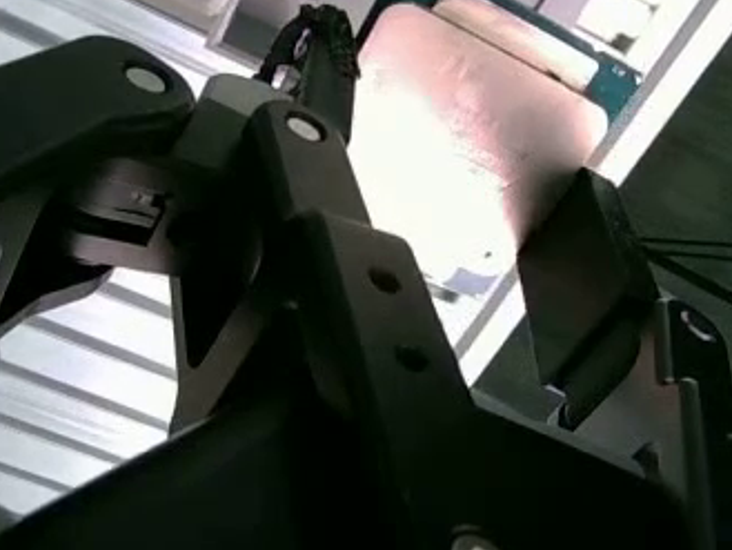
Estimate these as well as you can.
viewer distance to the point at column 561, row 361: 5.4 in
more remote of the point at column 321, row 366 and the point at column 559, row 145: the point at column 559, row 145
estimated depth of the point at column 294, row 43: 6.0 in
viewer distance to the point at column 595, row 372: 5.1 in
lens-to-point at column 288, row 379 distance: 3.4 in
measured distance the point at column 595, row 372 to the point at column 321, row 366: 2.4 in
